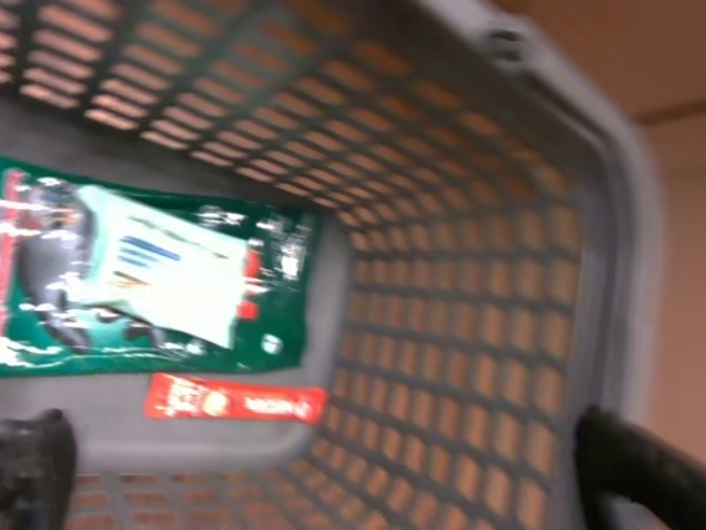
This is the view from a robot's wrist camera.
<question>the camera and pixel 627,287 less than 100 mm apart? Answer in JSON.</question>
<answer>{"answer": false}</answer>
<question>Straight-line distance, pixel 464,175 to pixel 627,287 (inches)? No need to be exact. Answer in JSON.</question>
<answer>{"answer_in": 5}</answer>
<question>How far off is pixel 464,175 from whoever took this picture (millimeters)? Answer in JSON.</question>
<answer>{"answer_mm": 319}</answer>
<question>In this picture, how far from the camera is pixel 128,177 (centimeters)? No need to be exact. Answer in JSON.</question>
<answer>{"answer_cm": 33}</answer>
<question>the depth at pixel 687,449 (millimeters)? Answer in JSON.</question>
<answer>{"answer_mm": 495}</answer>
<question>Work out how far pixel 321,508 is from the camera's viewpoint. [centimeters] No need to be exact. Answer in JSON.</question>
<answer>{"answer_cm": 35}</answer>
